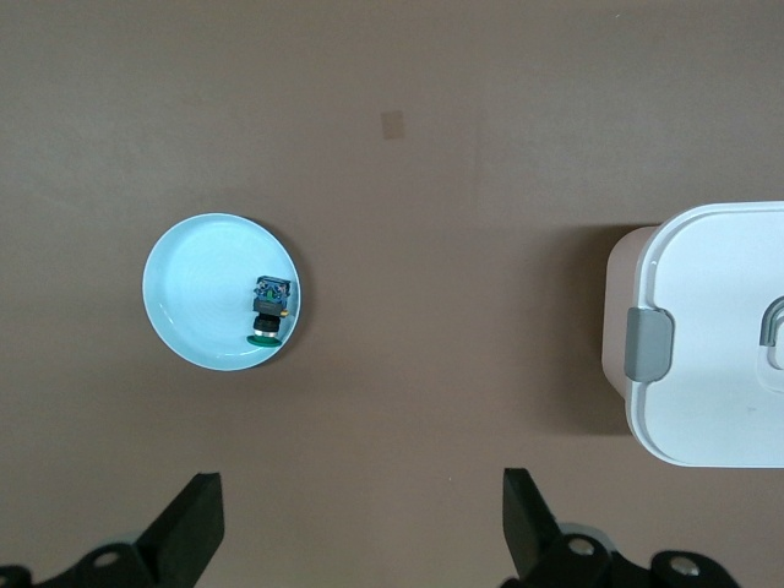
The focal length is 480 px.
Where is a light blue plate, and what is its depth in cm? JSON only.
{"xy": [202, 268], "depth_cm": 55.8}
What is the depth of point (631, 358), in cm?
41.3
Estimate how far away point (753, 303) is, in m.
0.396
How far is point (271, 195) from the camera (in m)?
0.543
